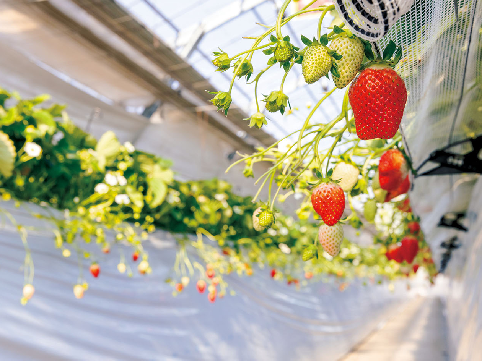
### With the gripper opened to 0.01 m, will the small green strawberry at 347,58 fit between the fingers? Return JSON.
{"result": false}

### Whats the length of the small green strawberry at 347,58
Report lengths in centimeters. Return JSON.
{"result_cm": 3.7}

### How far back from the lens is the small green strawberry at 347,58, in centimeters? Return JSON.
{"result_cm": 30.6}

